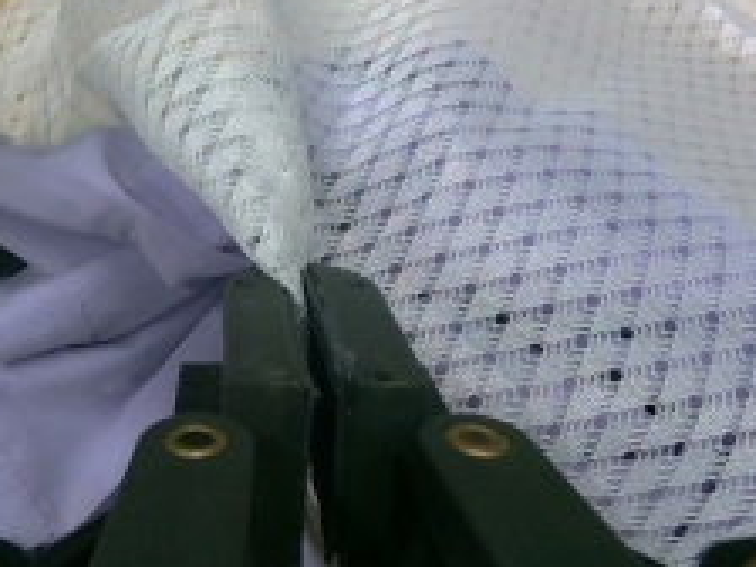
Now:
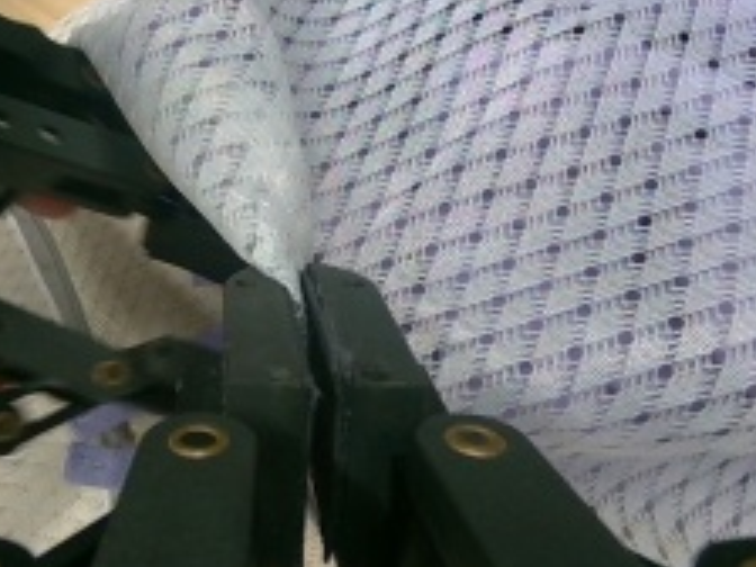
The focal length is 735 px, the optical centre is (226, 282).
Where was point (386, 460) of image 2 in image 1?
on the gripper
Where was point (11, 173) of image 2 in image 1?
moved
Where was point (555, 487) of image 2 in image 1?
on the gripper
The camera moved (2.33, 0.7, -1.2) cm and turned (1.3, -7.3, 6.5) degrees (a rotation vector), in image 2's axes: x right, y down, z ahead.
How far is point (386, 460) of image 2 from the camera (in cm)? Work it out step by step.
In image 1: it moves with the camera, so can't triangulate
Depth by eye: about 9.2 cm
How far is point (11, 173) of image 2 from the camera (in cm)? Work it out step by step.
In image 1: it moved, so can't triangulate
Depth by eye: about 14.5 cm
